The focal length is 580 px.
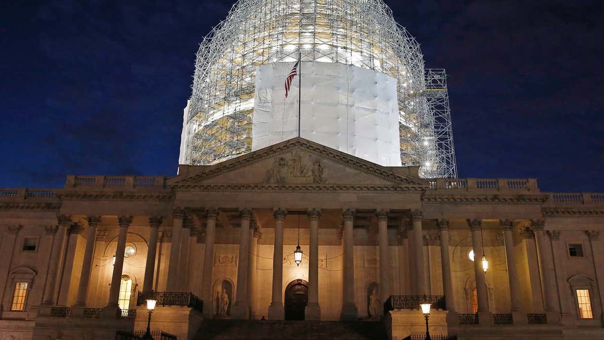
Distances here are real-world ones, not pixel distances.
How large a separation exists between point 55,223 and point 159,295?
53.5 feet

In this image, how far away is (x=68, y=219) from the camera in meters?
43.7

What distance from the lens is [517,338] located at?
38957 millimetres

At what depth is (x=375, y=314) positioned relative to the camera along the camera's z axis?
43947 mm

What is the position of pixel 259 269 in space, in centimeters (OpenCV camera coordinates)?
(-335, 789, 4668)

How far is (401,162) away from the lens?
55000mm

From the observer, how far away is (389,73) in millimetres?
57366

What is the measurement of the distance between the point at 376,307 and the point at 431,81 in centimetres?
2962

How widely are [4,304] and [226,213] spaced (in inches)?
750

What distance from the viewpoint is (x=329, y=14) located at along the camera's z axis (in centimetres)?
5644

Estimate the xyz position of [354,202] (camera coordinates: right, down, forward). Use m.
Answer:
(3.62, 2.21, 39.92)

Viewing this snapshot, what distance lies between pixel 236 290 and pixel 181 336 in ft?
23.6

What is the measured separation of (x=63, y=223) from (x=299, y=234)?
710 inches

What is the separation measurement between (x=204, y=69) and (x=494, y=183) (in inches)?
1271

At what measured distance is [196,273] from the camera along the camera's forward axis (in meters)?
43.6

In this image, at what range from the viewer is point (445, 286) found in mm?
40131

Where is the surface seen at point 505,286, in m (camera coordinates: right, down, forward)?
(15.85, 9.08, 45.38)

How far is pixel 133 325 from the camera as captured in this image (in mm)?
39542
